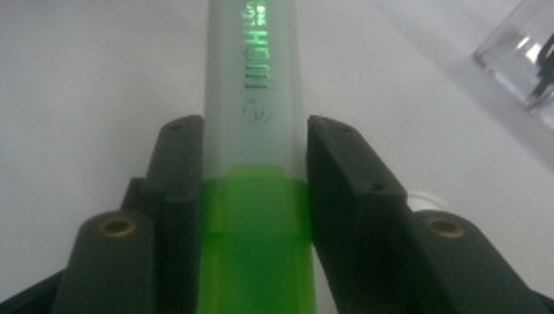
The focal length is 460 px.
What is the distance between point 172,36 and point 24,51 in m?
0.06

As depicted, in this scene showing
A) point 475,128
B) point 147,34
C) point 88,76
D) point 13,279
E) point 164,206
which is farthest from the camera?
point 475,128

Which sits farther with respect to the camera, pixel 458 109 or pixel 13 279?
pixel 458 109

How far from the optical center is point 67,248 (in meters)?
0.14

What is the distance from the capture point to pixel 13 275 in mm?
126

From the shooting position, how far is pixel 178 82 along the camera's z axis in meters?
0.18

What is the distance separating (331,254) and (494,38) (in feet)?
0.72

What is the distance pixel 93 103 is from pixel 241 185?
0.357 ft

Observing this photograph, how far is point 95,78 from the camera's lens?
171 millimetres

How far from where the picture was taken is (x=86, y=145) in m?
0.15

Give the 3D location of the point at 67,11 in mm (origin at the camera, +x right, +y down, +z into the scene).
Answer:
(-91, -63, 184)

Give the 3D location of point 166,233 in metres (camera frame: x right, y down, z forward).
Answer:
(-0.017, 0.012, 0.070)

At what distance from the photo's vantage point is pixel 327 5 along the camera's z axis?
0.25 meters

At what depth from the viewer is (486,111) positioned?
0.24 m

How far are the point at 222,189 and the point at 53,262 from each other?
8.2 cm

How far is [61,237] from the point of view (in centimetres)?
13.7

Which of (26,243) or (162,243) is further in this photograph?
(26,243)
